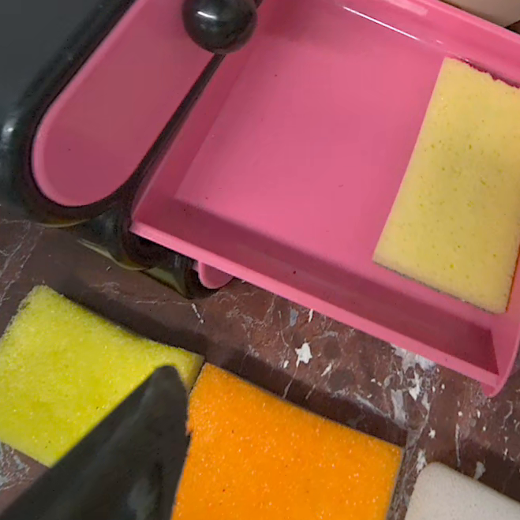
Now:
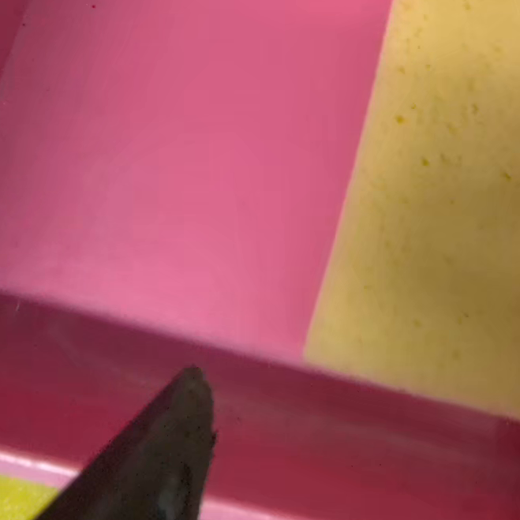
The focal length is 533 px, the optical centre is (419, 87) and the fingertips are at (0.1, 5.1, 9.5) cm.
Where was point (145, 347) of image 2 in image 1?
[281, 251]
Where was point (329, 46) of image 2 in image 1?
[396, 112]
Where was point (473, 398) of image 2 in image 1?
[459, 288]
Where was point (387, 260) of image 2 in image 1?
[420, 212]
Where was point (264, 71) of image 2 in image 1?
[361, 119]
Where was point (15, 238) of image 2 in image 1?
[220, 184]
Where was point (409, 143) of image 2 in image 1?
[436, 158]
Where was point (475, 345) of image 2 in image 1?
[461, 262]
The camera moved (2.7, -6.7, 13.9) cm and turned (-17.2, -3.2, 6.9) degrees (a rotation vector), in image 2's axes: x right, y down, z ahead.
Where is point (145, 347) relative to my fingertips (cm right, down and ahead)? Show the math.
In image 1: (281, 251)
Lens distortion: small
With the camera's turn undone = (281, 251) rotated by (17.2, 3.2, -6.9) degrees = (328, 98)
Disparity in y = 98 - 347 = -249 px
Pixels from centre = 98 - 87 = 11 px
Depth = (focal length × move down - pixels from centre × move ahead) / disparity = (533 × (-6.7) - 11 × 13.9) / (-249) = (-3571.1 - 152.9) / (-249) = -3724 / (-249) = 15.0 cm
Right of the camera ≈ -7.8 cm
Down from the camera ≈ 6.8 cm
From the fingertips = (right, down, depth) - fingertips = (-7.8, 6.8, 15.0) - (0.1, 5.1, 9.5) = (-7.9, 1.7, 5.5) cm
Between the fingers? no
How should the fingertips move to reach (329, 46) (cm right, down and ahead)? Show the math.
In image 1: (396, 112)
Lens distortion: small
With the camera's turn undone = (396, 112) rotated by (17.2, 3.2, -6.9) degrees = (419, -50)
Disparity in y = -50 - 46 = -96 px
Pixels from centre = -50 - 87 = -137 px
Depth = (focal length × move down - pixels from centre × move ahead) / disparity = (533 × (-6.7) - (-137) × 13.9) / (-96) = (-3571.1 - (-1904.3)) / (-96) = -1666.8 / (-96) = 17.4 cm
Right of the camera = (x - centre x) × depth / focal length = (329 - 419) × 17.4 / 533 = -2.9 cm
Down from the camera = (y - centre y) × depth / focal length = (46 - 87) × 17.4 / 533 = -1.3 cm
From the fingertips = (right, down, depth) - fingertips = (-2.9, -1.3, 17.4) - (0.1, 5.1, 9.5) = (-3.0, -6.4, 7.9) cm
Between the fingers? no
